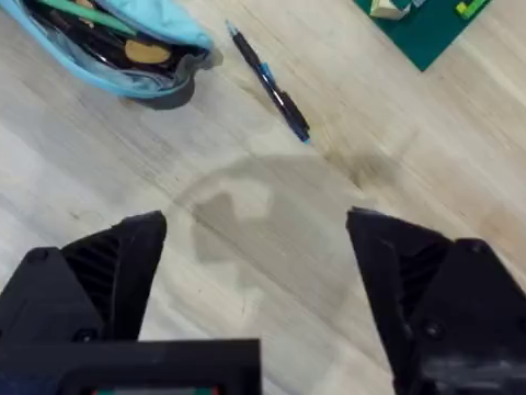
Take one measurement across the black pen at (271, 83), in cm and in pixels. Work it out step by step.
True size ~ 14.6 cm
Endpoints: (228, 21), (310, 140)
Apparent size = sqrt((310 - 228)**2 + (140 - 21)**2) = 145 px
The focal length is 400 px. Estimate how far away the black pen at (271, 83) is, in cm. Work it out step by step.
Distance = focal length * true size / apparent size = 400 * 14.6 / 145 = 40.3 cm
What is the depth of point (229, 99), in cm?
41.3
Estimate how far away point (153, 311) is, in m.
0.43
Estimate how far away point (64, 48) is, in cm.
32.5
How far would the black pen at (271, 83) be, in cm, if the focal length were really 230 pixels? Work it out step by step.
Distance = focal length * true size / apparent size = 230 * 14.6 / 145 = 23.2 cm
